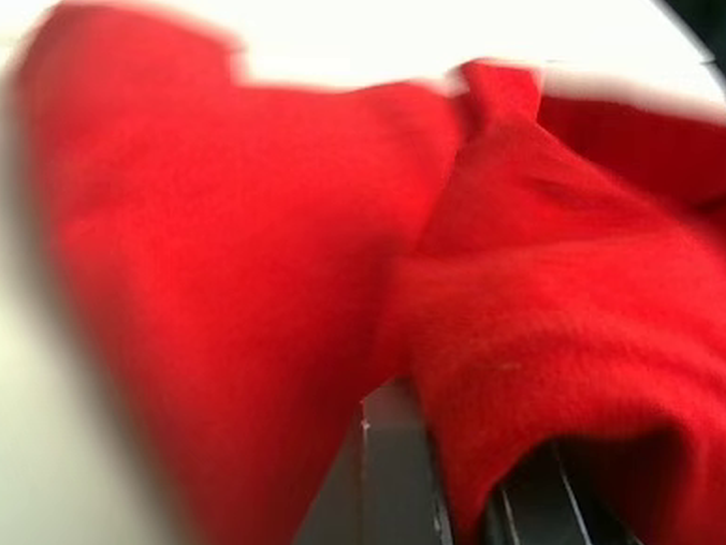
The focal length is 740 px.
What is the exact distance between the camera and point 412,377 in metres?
0.080

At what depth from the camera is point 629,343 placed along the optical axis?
7.4 cm

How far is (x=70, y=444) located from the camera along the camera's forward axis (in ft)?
0.401

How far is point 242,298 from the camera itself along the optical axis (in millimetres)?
126

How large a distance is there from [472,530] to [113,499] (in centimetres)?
7.7

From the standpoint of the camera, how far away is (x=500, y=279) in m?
0.087

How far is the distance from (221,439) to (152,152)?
0.198 feet

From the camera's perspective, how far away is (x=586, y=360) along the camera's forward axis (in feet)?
0.227

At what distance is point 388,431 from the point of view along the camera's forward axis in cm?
7.0

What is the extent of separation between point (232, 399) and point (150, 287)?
0.081 ft

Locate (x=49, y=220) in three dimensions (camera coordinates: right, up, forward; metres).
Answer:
(-0.058, 0.010, 0.134)

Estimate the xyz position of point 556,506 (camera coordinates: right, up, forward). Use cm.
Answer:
(1.7, -2.0, 6.3)

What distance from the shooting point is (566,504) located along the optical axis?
2.50 inches

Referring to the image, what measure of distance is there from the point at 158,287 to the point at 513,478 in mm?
76

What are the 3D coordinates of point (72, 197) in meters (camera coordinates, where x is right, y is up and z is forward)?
(-0.052, 0.013, 0.132)

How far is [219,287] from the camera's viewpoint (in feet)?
0.414

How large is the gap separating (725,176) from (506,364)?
0.470 feet
